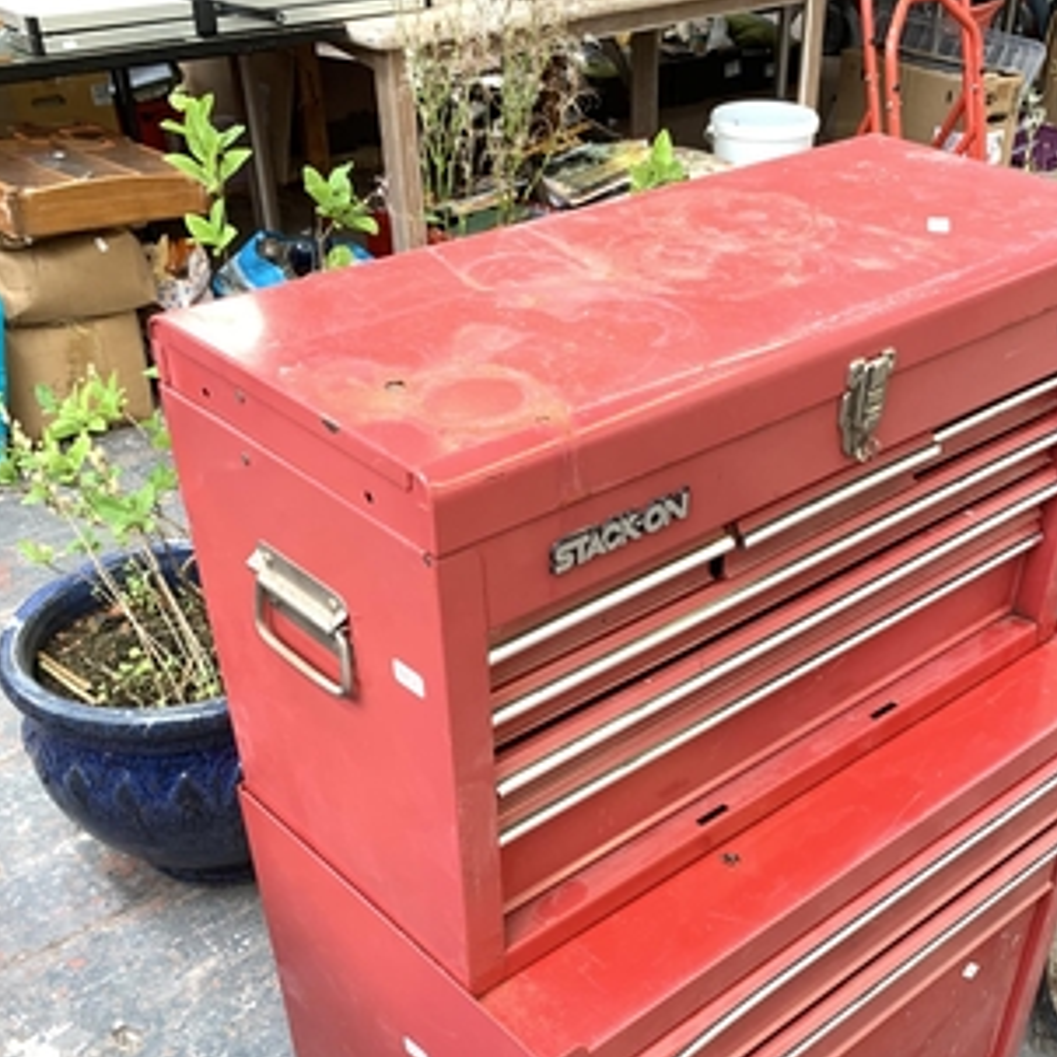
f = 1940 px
Give me the depth of the tool chest lid. Roughly is fine. Answer: Depth: 119 cm.
In this picture, how far from the camera is the blue glazed plant pot at (x=127, y=754)? Roughly is fine. Answer: Approximately 195 cm.
Between the tool chest lid at (x=645, y=320) and the blue glazed plant pot at (x=127, y=754), what's the distance? Roughly is fine. Answer: My estimate is 95 cm.
